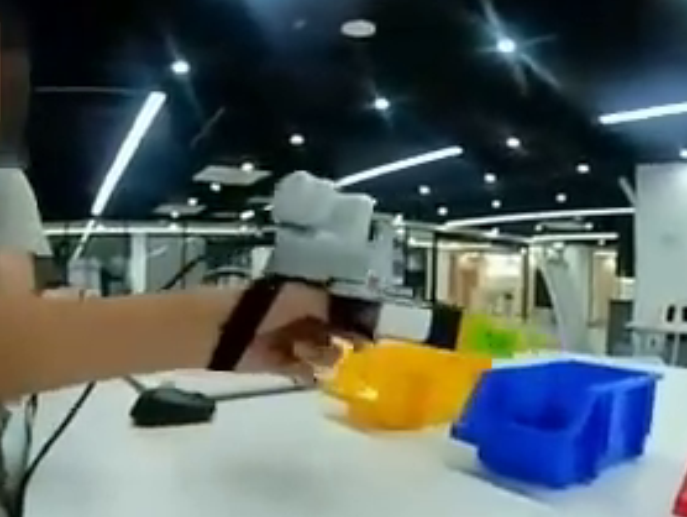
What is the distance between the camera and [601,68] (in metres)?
3.354

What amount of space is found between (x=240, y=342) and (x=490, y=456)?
21.4 centimetres

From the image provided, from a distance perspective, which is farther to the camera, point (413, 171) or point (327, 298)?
point (413, 171)

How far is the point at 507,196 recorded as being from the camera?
5.127 m

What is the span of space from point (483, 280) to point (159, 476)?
489.8 centimetres

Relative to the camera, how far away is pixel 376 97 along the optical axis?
4355 millimetres

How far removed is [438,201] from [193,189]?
2.619 m

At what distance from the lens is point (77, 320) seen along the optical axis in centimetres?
34.7

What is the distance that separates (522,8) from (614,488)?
127.86 inches

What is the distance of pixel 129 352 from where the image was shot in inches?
13.73

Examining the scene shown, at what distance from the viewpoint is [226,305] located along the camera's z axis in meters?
0.358

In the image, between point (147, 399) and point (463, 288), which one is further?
point (463, 288)

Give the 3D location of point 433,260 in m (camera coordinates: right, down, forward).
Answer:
(0.894, 0.015, 5.162)

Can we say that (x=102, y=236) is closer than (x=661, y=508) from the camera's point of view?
No

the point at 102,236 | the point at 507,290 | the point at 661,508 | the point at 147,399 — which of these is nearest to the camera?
the point at 661,508

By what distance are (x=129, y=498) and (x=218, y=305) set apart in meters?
0.155

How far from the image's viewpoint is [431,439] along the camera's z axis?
48.0 centimetres

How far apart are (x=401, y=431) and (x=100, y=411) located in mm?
379

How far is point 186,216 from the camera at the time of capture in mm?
5542

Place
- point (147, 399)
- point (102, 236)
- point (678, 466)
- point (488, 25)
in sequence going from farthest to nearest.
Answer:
point (102, 236)
point (488, 25)
point (147, 399)
point (678, 466)

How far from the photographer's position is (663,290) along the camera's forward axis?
4449 millimetres

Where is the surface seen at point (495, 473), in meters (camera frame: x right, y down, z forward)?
(0.123, 0.170, 0.380)

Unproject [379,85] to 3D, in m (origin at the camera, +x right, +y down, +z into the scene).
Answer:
(0.270, -1.449, 4.162)
